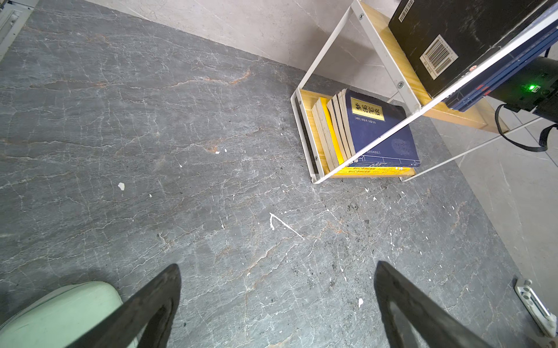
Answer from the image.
Input: is the camera less than 30 centimeters away from point x=51, y=303
True or false?
Output: true
Input: Camera distance of point x=144, y=315?
Output: 7.0 centimeters
Input: Estimate the real-world distance between point x=146, y=291 and point x=182, y=72.
Output: 37.5 centimeters
Input: What's nearer the camera in this picture, point x=146, y=291 or point x=182, y=72?
Output: point x=146, y=291
Input: As seen in the photo, which lies farther from the camera: point x=114, y=35 or point x=404, y=74?
Output: point x=114, y=35
Input: How much is the distance from point x=144, y=315 to point x=253, y=92?
Output: 39.8 centimeters
Input: what depth is point x=253, y=92 at
Output: 41.7 centimeters
